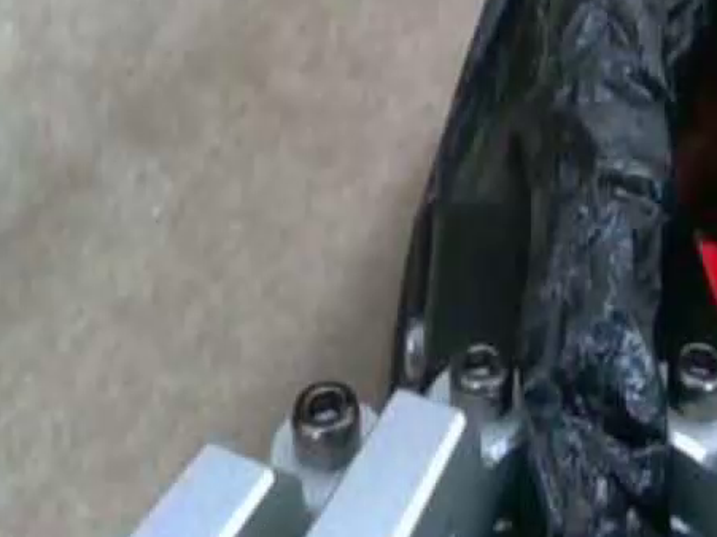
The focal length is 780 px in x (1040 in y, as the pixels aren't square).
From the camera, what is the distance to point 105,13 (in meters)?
0.394

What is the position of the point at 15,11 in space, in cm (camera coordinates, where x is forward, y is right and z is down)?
(38.5, -16.0, -9.2)

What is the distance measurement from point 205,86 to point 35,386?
0.127m

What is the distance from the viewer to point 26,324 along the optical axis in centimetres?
35.6

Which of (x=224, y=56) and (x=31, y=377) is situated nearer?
(x=31, y=377)

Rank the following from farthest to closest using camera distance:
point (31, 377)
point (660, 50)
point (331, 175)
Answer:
point (331, 175)
point (31, 377)
point (660, 50)

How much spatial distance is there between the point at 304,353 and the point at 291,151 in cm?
7.7

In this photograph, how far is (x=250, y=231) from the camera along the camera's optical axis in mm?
383

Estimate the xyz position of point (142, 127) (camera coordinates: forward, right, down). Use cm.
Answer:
(38.4, -10.1, -5.1)

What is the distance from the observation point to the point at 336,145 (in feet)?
1.317

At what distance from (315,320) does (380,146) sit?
0.254 feet

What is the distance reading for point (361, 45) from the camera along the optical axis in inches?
16.42

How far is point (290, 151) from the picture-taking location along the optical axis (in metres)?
0.395

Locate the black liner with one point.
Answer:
(600, 118)

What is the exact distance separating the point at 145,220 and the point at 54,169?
43 mm

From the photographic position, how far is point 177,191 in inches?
14.97

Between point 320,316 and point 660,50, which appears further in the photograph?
point 320,316

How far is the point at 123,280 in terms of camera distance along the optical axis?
1.204 ft
